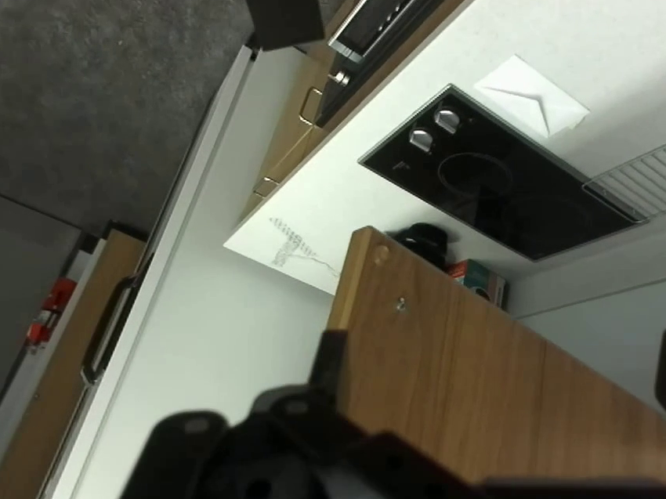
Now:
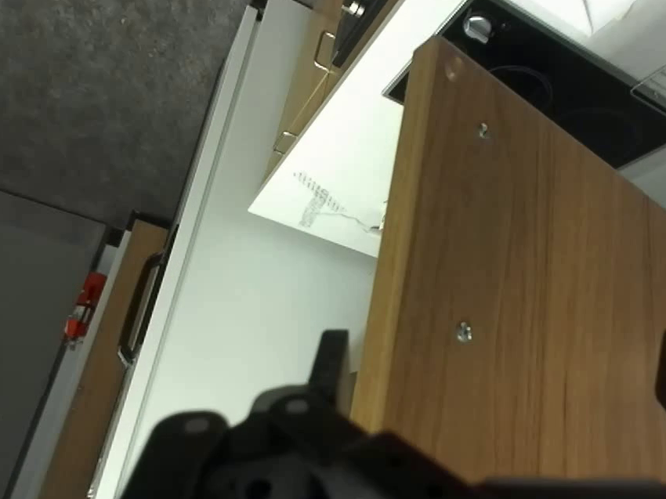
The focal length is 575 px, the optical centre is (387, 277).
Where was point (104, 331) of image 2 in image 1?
[68, 341]
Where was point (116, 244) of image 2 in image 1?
[90, 250]
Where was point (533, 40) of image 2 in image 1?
[497, 135]
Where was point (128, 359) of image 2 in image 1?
[90, 380]
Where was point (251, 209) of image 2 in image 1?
[226, 245]
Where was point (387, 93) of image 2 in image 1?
[363, 161]
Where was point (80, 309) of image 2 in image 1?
[45, 314]
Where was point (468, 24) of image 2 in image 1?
[439, 116]
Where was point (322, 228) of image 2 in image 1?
[293, 268]
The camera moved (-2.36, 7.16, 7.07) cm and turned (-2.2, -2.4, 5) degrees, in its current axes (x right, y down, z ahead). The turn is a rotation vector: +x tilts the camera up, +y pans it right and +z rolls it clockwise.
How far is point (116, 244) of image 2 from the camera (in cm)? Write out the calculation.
In image 1: (90, 250)
Lens distortion: small
Corrected for the turn = (90, 250) rotated by (2.2, 2.4, -5) degrees = (117, 253)
Shift in y = 253 - 244 = 9 px, too small to triangulate
Depth ≈ 456.9 cm
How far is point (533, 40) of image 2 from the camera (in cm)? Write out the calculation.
In image 1: (497, 135)
Lens distortion: small
Corrected for the turn = (497, 135) rotated by (2.2, 2.4, -5) degrees = (509, 100)
Shift in y = 100 - 40 = 60 px
Pixels from centre = 100 - 277 = -177 px
Depth = (focal length × move down - pixels from centre × move ahead) / shift = (575 × 7.16 - (-177) × 7.07) / 60 = (4117 - (-1251.39)) / 60 = 5368.39 / 60 = 89.5 cm
